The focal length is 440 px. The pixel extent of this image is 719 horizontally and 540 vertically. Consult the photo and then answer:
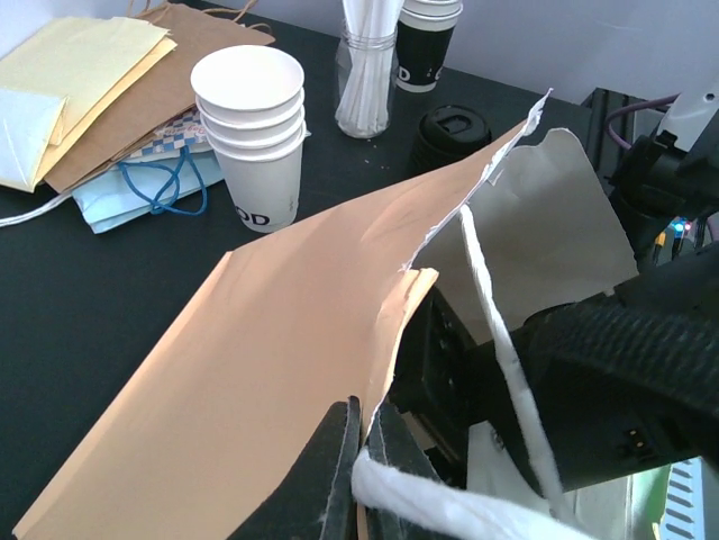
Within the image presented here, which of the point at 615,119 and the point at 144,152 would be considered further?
the point at 615,119

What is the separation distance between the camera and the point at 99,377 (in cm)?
36.2

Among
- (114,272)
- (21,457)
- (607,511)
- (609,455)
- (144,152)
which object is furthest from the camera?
(144,152)

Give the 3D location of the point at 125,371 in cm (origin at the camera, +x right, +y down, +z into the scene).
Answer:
(-19.7, 8.3, 36.6)

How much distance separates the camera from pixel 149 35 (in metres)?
0.541

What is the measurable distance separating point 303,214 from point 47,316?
25.8cm

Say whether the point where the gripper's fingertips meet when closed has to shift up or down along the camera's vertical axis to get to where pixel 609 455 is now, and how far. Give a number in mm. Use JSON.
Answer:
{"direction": "down", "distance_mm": 20}

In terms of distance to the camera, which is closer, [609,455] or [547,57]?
[609,455]

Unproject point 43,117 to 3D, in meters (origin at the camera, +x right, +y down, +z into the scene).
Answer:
(-0.328, -0.160, 0.450)

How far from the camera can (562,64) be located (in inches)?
26.14

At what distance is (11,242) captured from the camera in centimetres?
43.3

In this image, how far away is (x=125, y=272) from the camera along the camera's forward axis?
423mm

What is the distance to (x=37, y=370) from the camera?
1.187 ft

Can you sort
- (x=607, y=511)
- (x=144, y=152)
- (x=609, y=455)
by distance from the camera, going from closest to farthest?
1. (x=609, y=455)
2. (x=607, y=511)
3. (x=144, y=152)

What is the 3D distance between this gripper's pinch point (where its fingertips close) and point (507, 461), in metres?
0.068

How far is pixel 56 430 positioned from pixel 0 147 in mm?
310

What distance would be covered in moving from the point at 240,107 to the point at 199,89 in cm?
3.9

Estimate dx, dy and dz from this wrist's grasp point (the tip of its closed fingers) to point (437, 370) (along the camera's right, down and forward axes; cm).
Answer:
(2.4, -0.2, 4.6)

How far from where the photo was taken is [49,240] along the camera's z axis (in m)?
0.438

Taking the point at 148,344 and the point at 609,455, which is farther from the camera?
the point at 148,344

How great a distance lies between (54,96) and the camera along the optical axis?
18.27 inches

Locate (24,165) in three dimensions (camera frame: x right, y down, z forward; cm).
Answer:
(-34.2, -10.9, 44.3)

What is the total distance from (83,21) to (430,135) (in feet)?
1.604

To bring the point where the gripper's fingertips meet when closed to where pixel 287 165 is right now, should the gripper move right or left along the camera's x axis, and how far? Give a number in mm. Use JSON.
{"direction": "left", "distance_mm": 66}

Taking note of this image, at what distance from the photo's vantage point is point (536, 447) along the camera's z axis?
13.5 cm

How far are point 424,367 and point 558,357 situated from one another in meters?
0.041

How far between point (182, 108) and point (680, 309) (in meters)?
0.512
